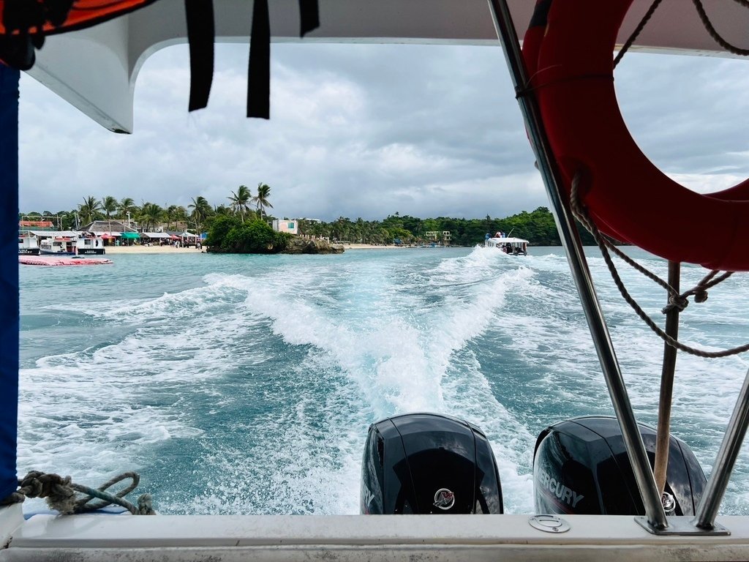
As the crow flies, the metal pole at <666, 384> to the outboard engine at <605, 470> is 0.34 metres.
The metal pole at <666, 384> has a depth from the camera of 1.81 metres.
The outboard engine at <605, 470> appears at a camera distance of 1.86 metres.
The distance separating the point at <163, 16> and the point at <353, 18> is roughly 0.67 metres.
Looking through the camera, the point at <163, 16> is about 1.99 metres away.
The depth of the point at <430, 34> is 1.99 metres.
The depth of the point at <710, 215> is 1.77 metres.
